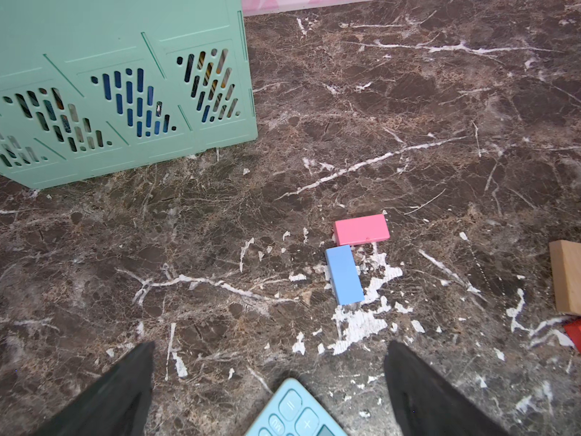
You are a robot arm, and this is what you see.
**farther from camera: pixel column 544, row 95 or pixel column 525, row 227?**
pixel column 544, row 95

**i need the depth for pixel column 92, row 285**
28.2 cm

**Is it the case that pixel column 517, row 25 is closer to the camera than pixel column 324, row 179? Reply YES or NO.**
NO

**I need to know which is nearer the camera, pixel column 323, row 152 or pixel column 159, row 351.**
pixel column 159, row 351

